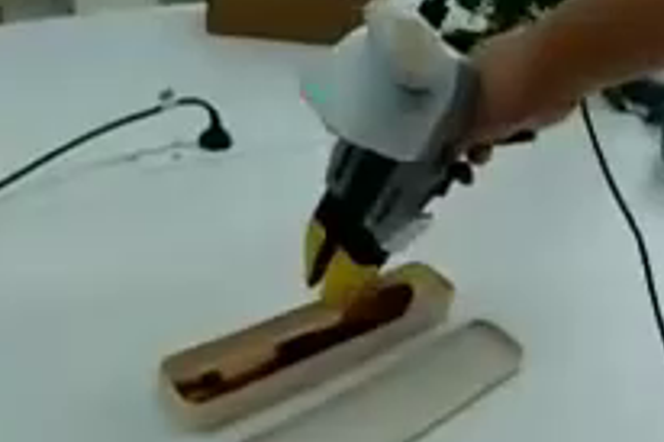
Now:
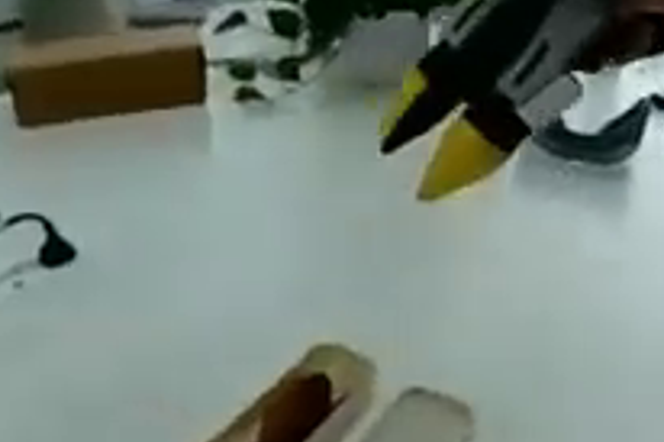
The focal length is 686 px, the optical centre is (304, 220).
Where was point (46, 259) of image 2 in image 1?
[205, 142]
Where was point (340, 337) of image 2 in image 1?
[434, 262]
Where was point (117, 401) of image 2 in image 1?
[233, 263]
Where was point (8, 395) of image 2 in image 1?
[142, 237]
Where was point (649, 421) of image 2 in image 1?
out of view
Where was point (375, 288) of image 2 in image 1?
[481, 236]
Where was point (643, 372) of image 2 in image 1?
out of view
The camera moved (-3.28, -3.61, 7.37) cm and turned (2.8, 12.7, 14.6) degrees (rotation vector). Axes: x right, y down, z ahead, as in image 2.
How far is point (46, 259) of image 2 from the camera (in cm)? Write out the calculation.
Match in image 1: (205, 142)
Lens distortion: too large to triangulate
Depth ≈ 61.7 cm
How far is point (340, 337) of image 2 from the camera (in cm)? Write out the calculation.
Match in image 1: (434, 262)
Lens distortion: small
With the camera's turn undone = (434, 262) rotated by (-2.8, -12.7, -14.6) degrees = (293, 280)
Shift in y = 280 - 337 = -57 px
Pixels from centre = 280 - 220 = 60 px
Depth = (focal length × move down - pixels from centre × move ahead) / shift = (686 × (-3.61) - 60 × 7.37) / (-57) = (-2476.46 - 442.2) / (-57) = -2918.66 / (-57) = 51.2 cm
